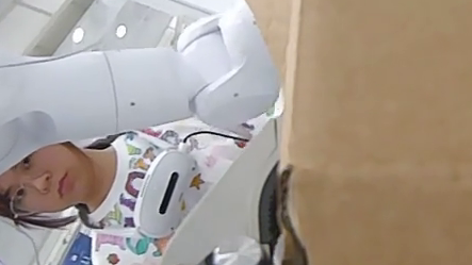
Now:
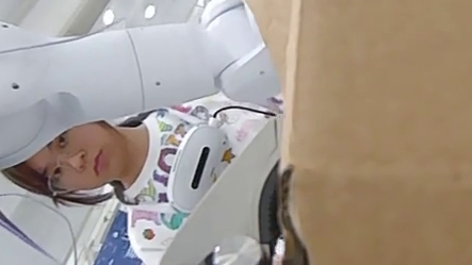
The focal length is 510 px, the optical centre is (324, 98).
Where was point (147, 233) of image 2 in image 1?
[111, 258]
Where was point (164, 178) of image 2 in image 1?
[131, 202]
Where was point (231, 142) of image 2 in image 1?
[201, 167]
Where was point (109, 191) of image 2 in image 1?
[73, 213]
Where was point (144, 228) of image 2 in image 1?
[108, 252]
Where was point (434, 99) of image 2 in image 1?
moved
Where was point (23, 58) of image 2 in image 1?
out of view
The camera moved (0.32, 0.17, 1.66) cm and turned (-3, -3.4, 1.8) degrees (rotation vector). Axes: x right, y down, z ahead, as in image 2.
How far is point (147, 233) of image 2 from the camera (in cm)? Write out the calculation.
In image 1: (111, 258)
Lens distortion: too large to triangulate
Estimated depth ≈ 88.2 cm
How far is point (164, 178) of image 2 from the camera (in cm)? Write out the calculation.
In image 1: (131, 202)
Lens distortion: small
With the camera's turn undone = (131, 202) rotated by (3, 3.4, -1.8) degrees = (169, 178)
Disparity in x = 169 − 164 = 5 px, too small to triangulate
Estimated depth ≈ 87.7 cm
